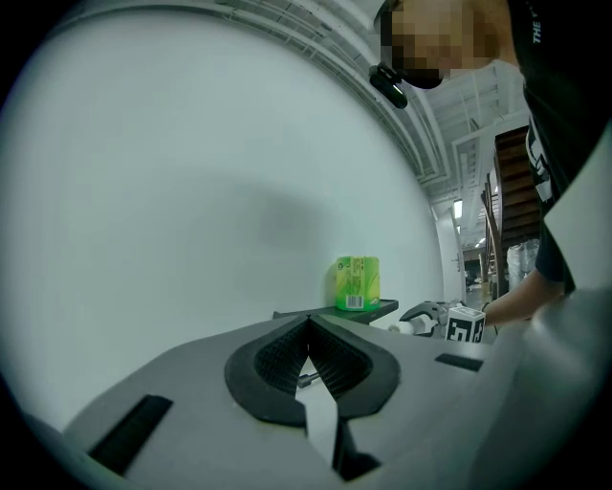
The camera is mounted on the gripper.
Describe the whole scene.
The wide, curved view looks past a grey gripper with black ridged jaws towards a plain white wall, where a bright green package sits on a dark ledge. On the right, a person in a dark shirt leans in, with an arm reaching towards another gripper-like device that has a black-and-white marker cube. Behind them is an indoor space with exposed pipes or beams overhead and some brown wooden-looking structures.

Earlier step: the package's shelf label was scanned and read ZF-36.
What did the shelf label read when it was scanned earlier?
ZF-36

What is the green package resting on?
A dark shelf or ledge

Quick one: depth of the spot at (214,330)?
0.166 m.

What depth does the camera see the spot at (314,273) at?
0.285 m.

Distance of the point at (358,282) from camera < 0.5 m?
Yes.

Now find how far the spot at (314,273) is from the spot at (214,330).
0.198 m.

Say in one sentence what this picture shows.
A fisheye view from a gripper shows its black jaws in front of a white wall, with a green package on a dark ledge and a person in a dark shirt on the right.

